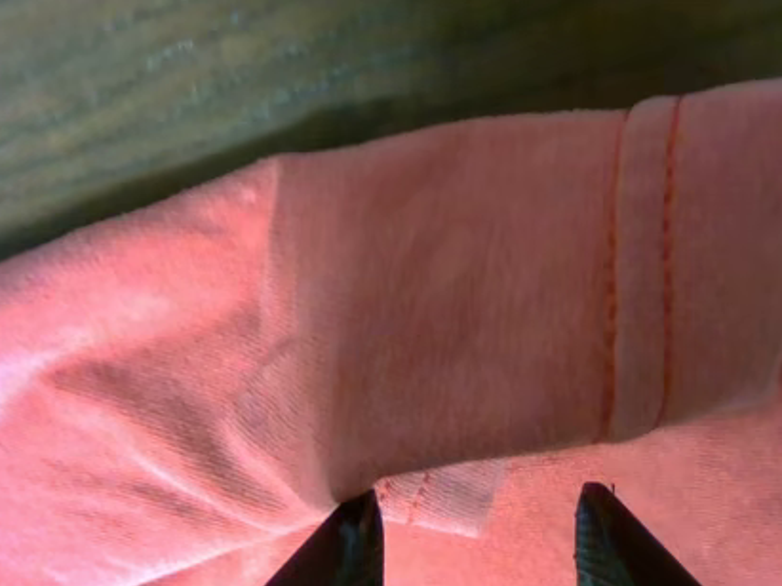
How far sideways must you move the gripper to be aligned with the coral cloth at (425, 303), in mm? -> left by 7
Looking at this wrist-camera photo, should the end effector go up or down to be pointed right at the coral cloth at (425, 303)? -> up
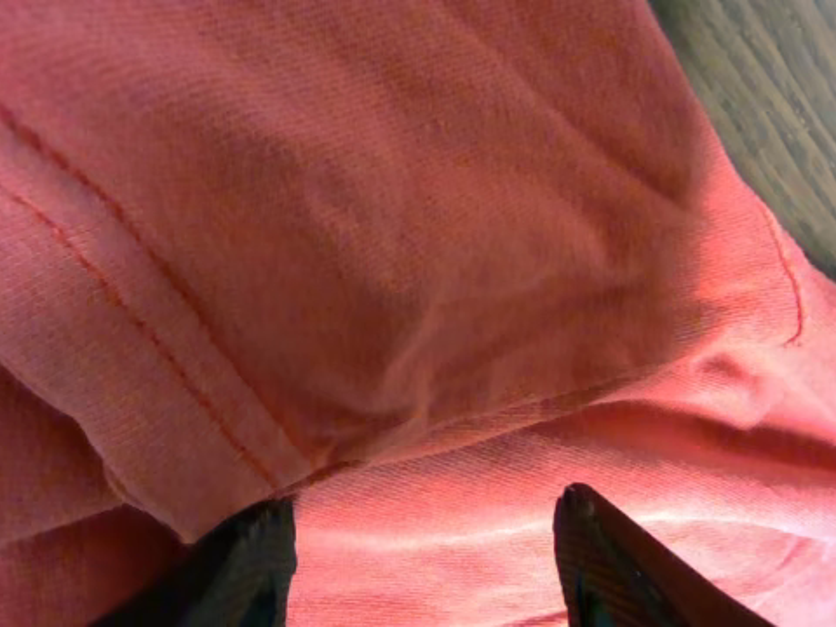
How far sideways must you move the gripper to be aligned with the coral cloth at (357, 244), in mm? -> left by 10
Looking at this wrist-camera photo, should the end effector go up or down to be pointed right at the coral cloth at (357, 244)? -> up
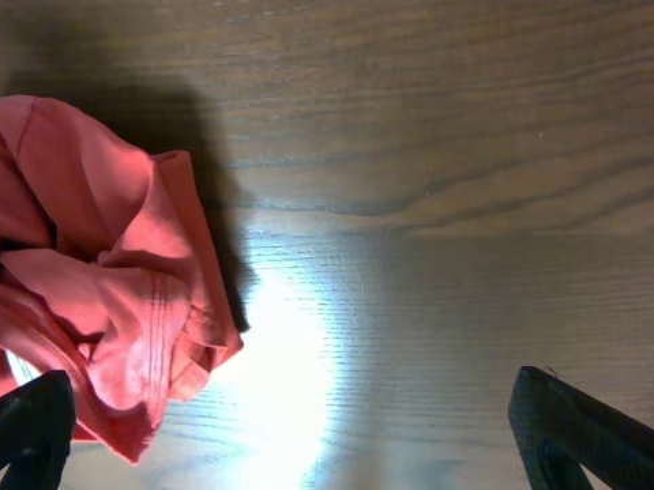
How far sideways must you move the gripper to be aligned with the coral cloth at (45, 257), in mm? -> left by 134
